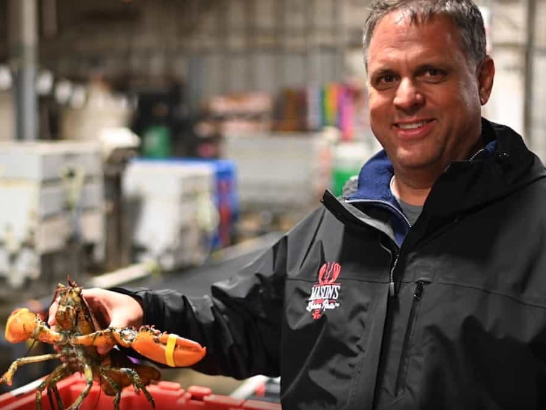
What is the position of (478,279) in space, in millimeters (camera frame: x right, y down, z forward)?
(483, 174, 1716)

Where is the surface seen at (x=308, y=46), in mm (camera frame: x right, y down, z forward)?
(951, -4183, 19319)

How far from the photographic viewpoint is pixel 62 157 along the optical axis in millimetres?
5626

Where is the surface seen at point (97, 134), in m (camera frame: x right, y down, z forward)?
(-2.53, -1.01, 10.48)

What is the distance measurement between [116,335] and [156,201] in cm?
496

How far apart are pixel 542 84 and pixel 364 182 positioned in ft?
60.7

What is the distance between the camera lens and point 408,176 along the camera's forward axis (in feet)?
6.40

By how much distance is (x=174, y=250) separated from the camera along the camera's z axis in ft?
21.8

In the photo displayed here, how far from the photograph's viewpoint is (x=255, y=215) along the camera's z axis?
11436 mm

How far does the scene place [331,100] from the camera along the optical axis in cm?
1751

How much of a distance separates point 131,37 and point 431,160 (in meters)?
19.6

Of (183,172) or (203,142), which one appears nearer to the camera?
(183,172)

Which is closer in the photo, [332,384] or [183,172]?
[332,384]

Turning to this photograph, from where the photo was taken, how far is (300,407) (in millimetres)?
1920

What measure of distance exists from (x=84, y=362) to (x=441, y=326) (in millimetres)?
939

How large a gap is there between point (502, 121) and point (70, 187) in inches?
129

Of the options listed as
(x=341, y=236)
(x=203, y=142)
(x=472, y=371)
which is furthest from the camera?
(x=203, y=142)

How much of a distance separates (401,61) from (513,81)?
22.4ft

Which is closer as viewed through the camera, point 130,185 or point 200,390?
point 200,390

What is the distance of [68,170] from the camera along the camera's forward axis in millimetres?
5712

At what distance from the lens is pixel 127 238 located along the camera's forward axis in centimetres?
664

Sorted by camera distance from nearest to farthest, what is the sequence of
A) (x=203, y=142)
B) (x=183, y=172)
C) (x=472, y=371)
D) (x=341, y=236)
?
(x=472, y=371), (x=341, y=236), (x=183, y=172), (x=203, y=142)

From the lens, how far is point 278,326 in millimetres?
2194
